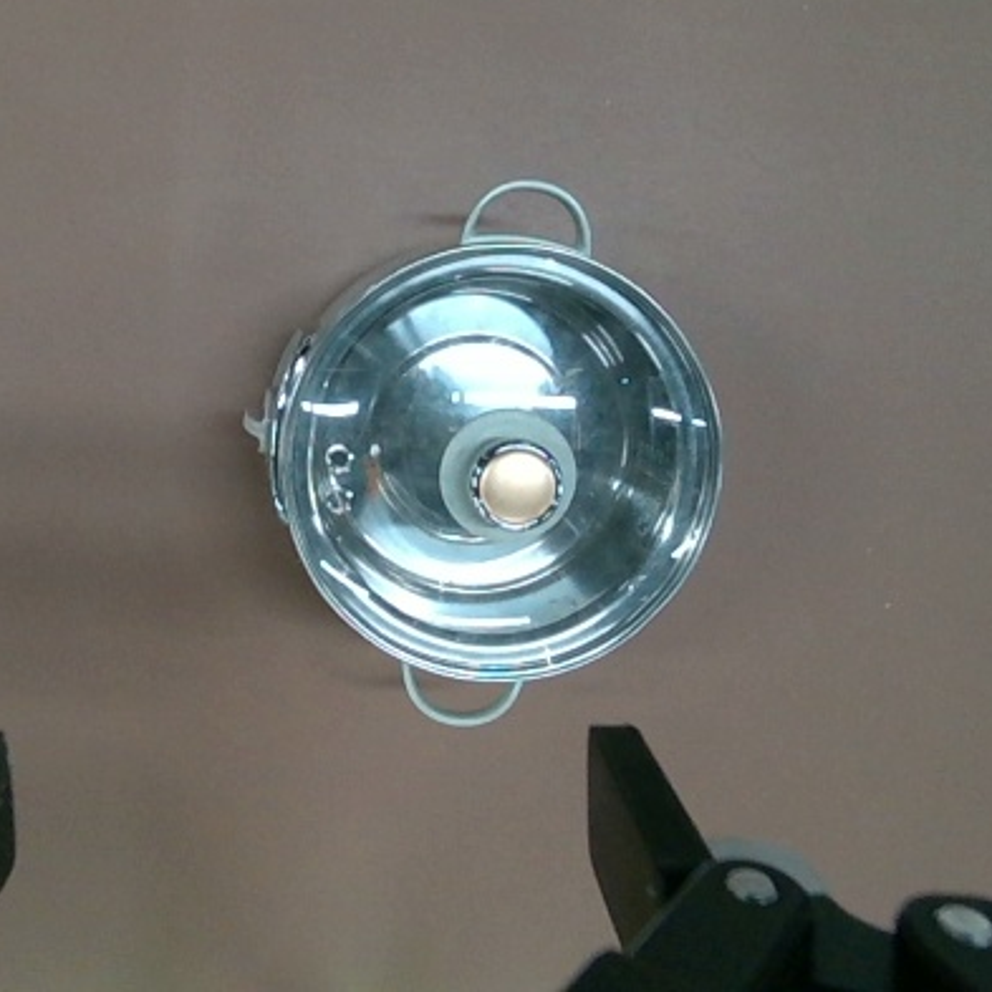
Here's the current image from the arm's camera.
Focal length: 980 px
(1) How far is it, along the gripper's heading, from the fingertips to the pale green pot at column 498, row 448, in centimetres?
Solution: 33
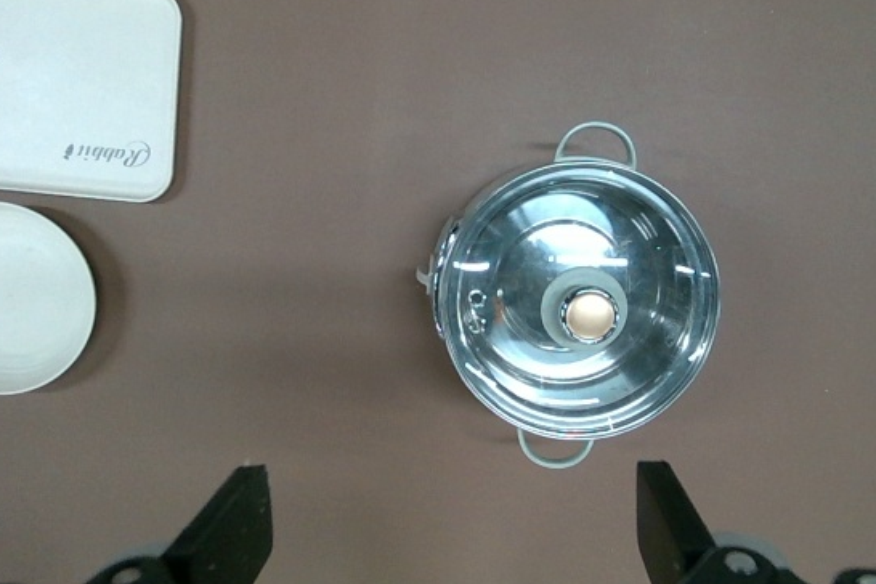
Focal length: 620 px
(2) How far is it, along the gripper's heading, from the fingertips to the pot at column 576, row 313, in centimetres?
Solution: 32
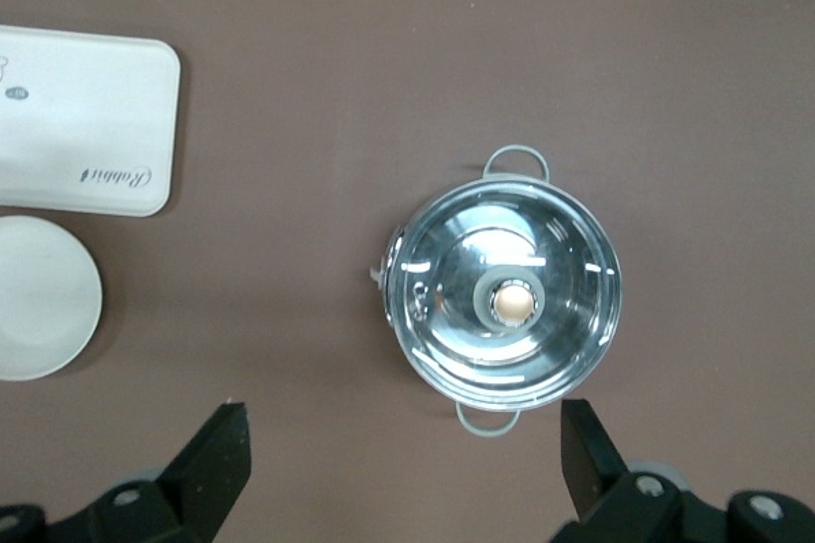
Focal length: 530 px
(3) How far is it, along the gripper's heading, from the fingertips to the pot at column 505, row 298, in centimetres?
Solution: 33
